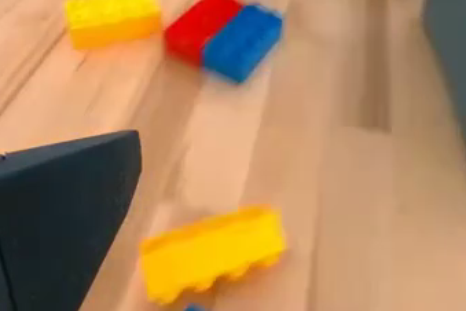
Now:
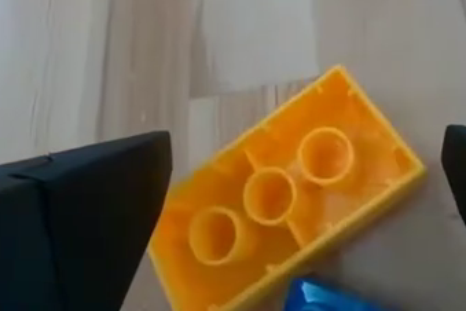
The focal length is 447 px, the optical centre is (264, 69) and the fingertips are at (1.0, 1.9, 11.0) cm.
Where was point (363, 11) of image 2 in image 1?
[271, 191]
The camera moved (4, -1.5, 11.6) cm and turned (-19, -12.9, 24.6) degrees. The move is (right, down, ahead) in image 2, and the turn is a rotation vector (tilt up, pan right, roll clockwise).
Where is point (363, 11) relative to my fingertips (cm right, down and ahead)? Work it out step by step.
Same point in image 1: (271, 191)
Lens distortion: small
Without the rotation = (271, 191) rotated by (19, 12.9, -24.6) degrees = (389, 10)
Disparity in x = 389 - 363 = 26 px
Pixels from centre = 389 - 264 = 125 px
Depth = (focal length * move right - pixels from centre * move ahead) / disparity = (447 * 4 - 125 * 11.6) / 26 = (1788 - 1450) / 26 = 338 / 26 = 13.0 cm
Right of the camera = (x - centre x) * depth / focal length = (363 - 264) * 13.0 / 447 = 2.9 cm
Down from the camera = (y - centre y) * depth / focal length = (11 - 69) * 13.0 / 447 = -1.7 cm
Offset = (right, down, depth) - fingertips = (2.9, -1.7, 13.0) - (1.0, 1.9, 11.0) = (1.9, -3.6, 2.0) cm
Would closing now pinch that exact spot? no
